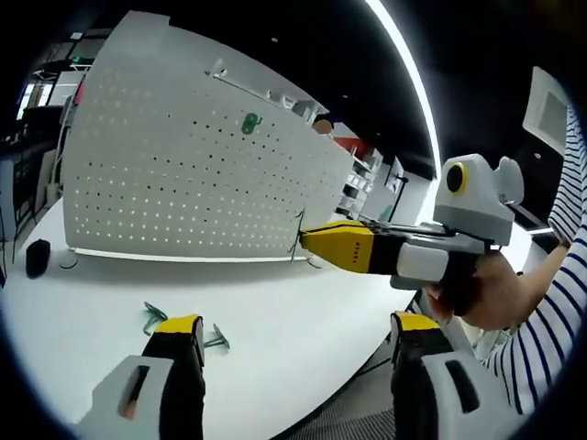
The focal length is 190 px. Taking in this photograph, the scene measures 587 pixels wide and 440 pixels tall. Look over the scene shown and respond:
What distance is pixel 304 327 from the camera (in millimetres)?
335

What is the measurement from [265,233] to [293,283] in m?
0.147

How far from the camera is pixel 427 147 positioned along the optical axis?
327.2cm

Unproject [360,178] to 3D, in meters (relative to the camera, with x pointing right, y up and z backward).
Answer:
(1.485, 1.081, -4.135)

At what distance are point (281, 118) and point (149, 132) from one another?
26.4 cm

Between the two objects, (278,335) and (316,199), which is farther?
(316,199)

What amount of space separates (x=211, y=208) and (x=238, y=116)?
0.189 meters

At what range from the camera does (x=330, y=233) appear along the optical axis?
4.66 inches

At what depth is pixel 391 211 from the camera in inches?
81.55

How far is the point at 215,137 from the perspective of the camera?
1.004 feet

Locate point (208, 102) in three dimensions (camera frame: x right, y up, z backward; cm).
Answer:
(-15.2, 21.7, -26.5)

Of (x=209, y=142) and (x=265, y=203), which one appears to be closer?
(x=209, y=142)

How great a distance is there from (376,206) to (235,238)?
16.145 ft

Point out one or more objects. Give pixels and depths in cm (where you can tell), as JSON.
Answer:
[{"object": "striped sleeve", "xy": [550, 302]}, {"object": "black mouse", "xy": [37, 258]}, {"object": "white table", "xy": [275, 302], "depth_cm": 37.7}, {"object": "pegboard", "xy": [166, 174], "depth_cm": 28.0}, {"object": "hook", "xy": [299, 225]}]

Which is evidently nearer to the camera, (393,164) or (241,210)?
(241,210)

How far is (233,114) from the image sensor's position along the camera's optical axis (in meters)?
0.305

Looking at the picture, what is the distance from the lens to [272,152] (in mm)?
398

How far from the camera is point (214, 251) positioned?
415 millimetres
